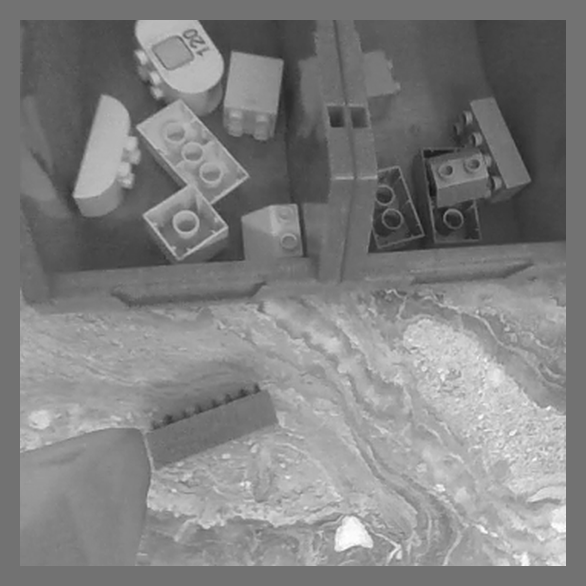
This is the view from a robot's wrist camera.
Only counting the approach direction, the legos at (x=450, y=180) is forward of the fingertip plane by 10.4 inches.
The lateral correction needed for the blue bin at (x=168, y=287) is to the left.
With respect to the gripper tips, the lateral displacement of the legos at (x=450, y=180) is 2.0 inches to the right.
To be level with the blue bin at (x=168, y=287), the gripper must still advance 7.4 inches.
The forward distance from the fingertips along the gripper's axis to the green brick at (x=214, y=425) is 6.4 inches.
